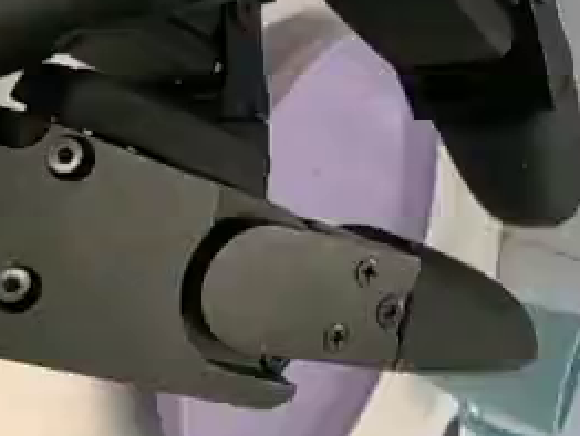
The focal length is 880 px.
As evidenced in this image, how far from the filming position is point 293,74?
29.7 cm

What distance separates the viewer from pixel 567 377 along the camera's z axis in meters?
0.525

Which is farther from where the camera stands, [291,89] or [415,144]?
[415,144]

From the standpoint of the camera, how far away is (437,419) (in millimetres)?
668

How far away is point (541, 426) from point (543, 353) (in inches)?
1.87

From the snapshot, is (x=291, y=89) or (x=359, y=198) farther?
(x=359, y=198)

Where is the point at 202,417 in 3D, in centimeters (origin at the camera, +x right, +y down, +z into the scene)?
(-3.1, 7.4, 34.1)

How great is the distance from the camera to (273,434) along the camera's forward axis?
0.387m

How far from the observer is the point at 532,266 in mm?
677

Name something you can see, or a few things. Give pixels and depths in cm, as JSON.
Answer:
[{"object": "plate", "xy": [350, 171], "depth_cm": 38.8}]

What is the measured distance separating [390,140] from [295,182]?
0.074 metres

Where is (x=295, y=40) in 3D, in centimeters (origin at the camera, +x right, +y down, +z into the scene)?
(0.2, -6.5, 31.8)

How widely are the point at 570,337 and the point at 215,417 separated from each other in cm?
26.9

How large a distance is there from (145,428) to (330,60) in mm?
150

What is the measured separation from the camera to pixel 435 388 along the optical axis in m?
0.638

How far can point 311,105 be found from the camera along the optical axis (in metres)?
0.339

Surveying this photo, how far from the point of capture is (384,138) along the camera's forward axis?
39.8 centimetres
